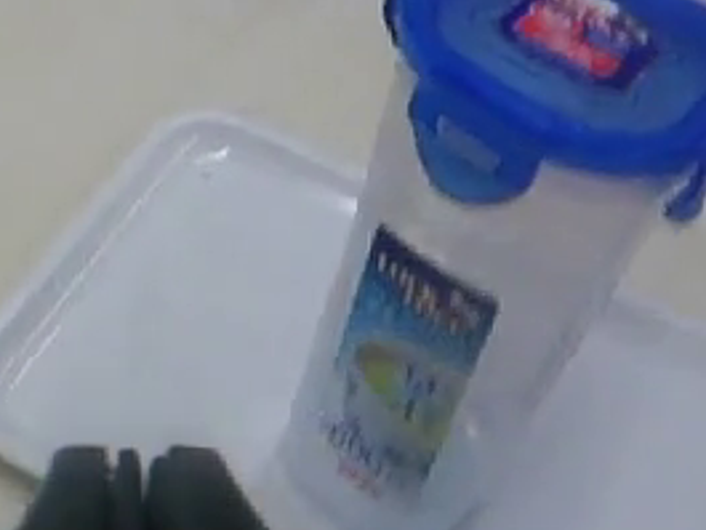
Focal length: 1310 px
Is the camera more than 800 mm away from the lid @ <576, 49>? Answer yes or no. no
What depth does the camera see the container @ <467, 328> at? 355 mm
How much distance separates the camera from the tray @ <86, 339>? 450 mm
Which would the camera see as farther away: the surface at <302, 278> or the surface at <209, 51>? the surface at <209, 51>
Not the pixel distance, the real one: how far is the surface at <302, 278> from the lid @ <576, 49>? 189 mm
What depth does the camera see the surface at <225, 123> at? 540 mm
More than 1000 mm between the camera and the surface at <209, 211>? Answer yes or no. no
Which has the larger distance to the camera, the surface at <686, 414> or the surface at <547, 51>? the surface at <686, 414>
